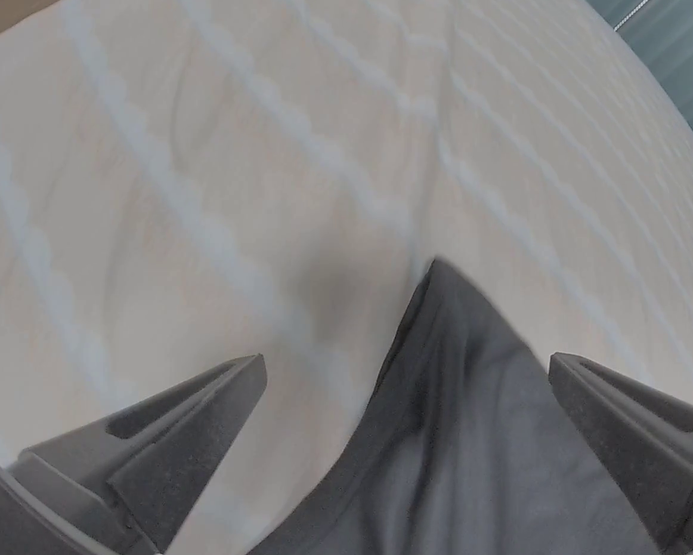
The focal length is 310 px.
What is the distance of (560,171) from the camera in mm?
215

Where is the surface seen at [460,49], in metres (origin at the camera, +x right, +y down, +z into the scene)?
(0.098, -0.205, 0.219)

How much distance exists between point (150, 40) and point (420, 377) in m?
0.25

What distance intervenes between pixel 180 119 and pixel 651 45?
1452 millimetres

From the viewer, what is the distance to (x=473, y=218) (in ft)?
0.58

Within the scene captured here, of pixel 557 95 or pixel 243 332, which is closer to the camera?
pixel 243 332

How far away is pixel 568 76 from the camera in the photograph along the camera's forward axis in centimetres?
27.4

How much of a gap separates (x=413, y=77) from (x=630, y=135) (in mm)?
369

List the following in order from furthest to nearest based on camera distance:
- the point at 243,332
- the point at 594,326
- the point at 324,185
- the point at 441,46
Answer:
the point at 441,46 → the point at 594,326 → the point at 324,185 → the point at 243,332

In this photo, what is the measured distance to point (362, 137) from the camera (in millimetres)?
169

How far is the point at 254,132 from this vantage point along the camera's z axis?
154 millimetres

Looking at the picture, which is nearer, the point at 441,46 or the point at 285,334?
the point at 285,334

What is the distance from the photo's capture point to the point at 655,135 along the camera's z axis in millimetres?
331

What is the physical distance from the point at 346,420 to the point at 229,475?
0.179ft

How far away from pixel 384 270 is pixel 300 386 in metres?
0.07

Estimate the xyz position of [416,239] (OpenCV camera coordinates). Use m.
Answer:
(0.037, -0.020, 0.162)

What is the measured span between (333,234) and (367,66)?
12.8 cm

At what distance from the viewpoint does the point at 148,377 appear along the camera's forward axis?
0.12 meters

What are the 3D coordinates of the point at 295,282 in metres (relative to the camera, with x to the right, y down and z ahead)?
(-0.023, 0.003, 0.144)

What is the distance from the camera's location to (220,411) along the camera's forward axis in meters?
0.08

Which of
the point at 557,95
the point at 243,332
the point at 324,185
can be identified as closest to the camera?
the point at 243,332

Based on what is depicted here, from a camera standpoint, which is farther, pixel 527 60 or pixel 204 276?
pixel 527 60

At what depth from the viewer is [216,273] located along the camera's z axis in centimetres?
13.7
